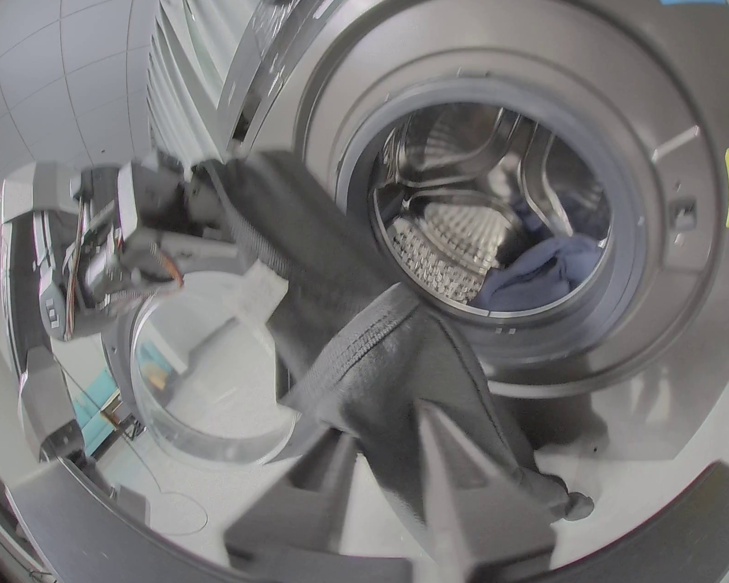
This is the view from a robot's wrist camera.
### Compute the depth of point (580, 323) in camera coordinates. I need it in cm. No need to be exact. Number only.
17

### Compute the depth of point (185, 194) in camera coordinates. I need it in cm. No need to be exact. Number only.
13

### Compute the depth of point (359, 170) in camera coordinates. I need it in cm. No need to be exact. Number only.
24

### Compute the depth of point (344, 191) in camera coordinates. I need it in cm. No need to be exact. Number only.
26

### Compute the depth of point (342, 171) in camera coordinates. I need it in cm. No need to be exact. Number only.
24

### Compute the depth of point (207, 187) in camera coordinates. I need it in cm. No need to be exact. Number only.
13

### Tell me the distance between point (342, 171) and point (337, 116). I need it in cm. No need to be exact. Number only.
6

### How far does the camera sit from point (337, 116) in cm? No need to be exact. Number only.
21

